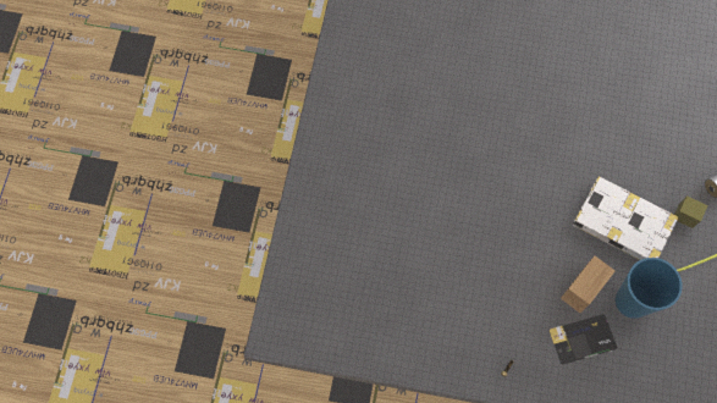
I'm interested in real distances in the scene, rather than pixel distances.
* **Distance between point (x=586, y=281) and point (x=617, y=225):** 117mm
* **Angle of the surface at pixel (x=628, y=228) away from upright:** 90 degrees
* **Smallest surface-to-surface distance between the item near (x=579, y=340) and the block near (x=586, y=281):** 10mm
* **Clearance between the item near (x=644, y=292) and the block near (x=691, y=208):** 116mm
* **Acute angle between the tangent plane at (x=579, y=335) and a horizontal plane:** 0 degrees
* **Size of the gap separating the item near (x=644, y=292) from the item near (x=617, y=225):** 34mm
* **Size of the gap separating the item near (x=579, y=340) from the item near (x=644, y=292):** 22mm
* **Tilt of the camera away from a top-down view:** 22 degrees
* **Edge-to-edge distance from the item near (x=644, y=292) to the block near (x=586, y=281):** 17mm
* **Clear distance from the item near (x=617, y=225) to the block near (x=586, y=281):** 49mm
